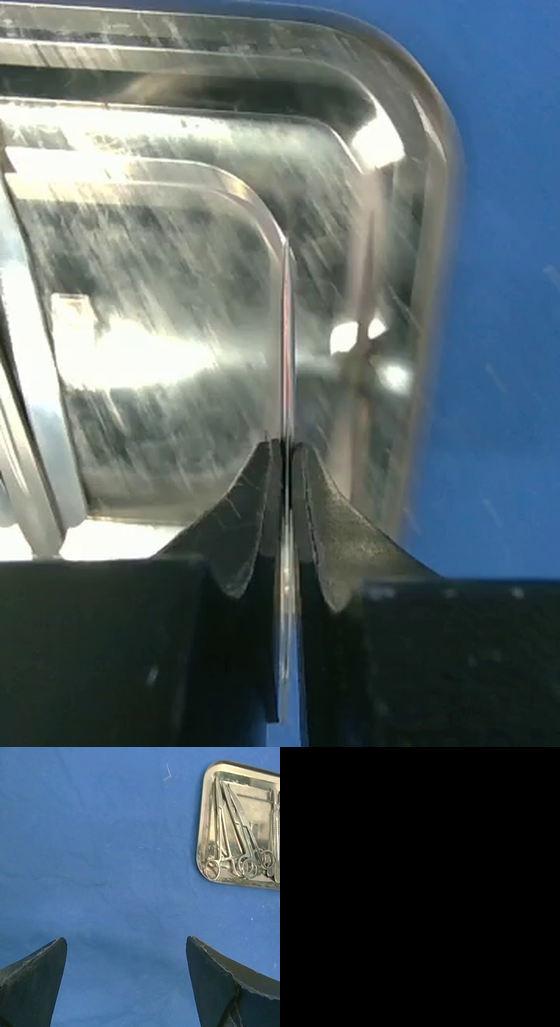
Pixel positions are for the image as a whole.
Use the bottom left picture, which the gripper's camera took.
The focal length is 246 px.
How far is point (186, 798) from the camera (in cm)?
32.4
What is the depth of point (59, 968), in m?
0.135
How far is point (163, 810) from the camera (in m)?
0.316
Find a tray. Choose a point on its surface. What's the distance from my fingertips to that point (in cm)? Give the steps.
Where the fingertips would meet: pixel (126, 940), depth ≈ 14.8 cm
Tray: pixel (203, 817), depth ≈ 32.9 cm
Ahead = object depth − fingertip depth = 32.9 − 14.8 = 18.1 cm
Right of the fingertips ≈ 9.4 cm
Down from the fingertips ≈ -13.6 cm
Straight-line distance = √(ahead² + right² + down²) = √(18.1² + 9.4² + (-13.6)²) = 24.5 cm
